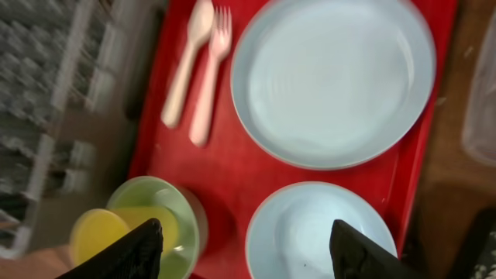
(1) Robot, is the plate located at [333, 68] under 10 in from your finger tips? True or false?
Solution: True
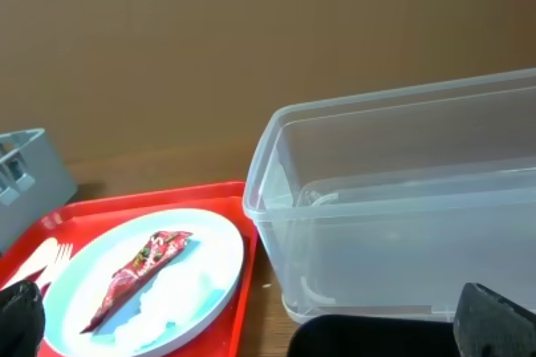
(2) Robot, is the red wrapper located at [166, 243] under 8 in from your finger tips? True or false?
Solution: False
